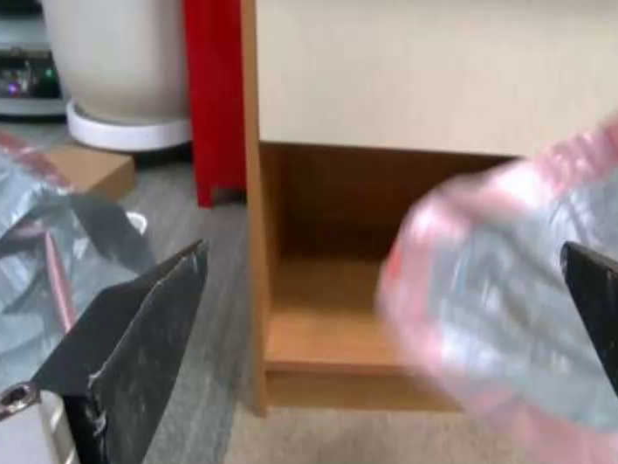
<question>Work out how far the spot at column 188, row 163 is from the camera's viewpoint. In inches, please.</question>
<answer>The spot at column 188, row 163 sits about 45.0 in away.</answer>
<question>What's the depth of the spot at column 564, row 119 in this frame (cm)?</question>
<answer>Depth: 39.8 cm.</answer>
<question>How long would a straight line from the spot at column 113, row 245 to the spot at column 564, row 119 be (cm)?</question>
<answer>approx 59.4 cm</answer>
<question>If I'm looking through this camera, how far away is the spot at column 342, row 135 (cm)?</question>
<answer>It's 41.5 cm away.</answer>
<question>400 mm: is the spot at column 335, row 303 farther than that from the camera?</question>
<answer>Yes</answer>
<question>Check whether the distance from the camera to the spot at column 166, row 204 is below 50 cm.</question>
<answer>No</answer>
